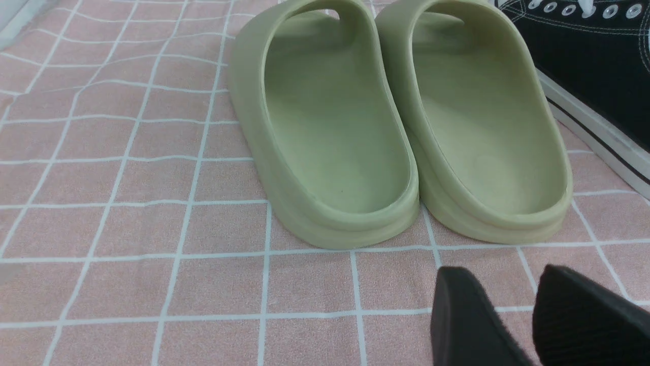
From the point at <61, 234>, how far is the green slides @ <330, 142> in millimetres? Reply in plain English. It's about 166 mm.
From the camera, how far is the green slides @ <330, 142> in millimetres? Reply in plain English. Its depth is about 298 mm.
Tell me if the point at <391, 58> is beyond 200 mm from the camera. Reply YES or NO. YES
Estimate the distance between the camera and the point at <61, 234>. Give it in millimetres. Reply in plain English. 259 mm.
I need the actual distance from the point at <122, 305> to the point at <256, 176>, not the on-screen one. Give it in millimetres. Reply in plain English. Around 110 mm.
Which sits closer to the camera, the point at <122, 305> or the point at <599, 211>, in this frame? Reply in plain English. the point at <122, 305>
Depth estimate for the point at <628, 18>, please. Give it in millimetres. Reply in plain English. Its depth is about 299 mm.
